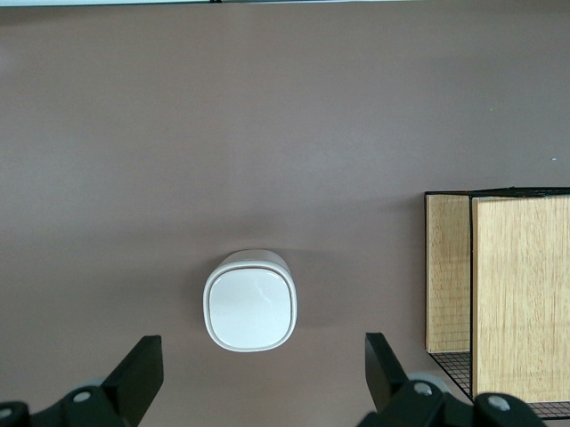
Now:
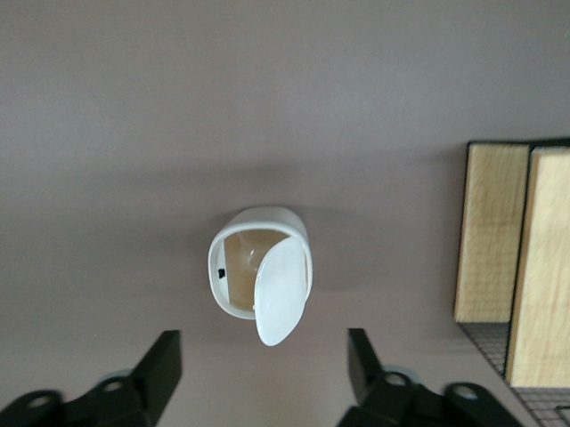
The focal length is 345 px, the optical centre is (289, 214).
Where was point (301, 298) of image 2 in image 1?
[286, 330]
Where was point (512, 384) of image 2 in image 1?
hidden
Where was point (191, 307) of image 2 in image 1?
[180, 348]
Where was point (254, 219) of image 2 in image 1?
[244, 259]
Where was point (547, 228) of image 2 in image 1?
[490, 260]
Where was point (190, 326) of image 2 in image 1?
[178, 368]
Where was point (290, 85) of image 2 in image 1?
[274, 146]
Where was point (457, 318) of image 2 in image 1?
[429, 350]
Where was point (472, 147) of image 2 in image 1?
[428, 196]
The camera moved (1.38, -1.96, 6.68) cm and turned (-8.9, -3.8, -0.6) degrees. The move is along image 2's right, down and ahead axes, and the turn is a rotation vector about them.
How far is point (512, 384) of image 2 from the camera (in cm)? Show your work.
In image 1: hidden, so can't triangulate
Depth: about 42.1 cm
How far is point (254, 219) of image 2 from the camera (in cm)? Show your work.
In image 1: (244, 259)
Lens distortion: small
With the camera's turn undone = (244, 259) rotated by (8.9, 3.8, 0.6) degrees = (267, 205)
Parallax in y = 205 - 219 = -14 px
Pixels from centre = 205 - 214 = -9 px
Depth = (focal length * move down - pixels from centre * move ahead) / parallax = (345 * (-1.96) - (-9) * 6.68) / (-14) = (-676.2 - (-60.12)) / (-14) = -616.08 / (-14) = 44.0 cm
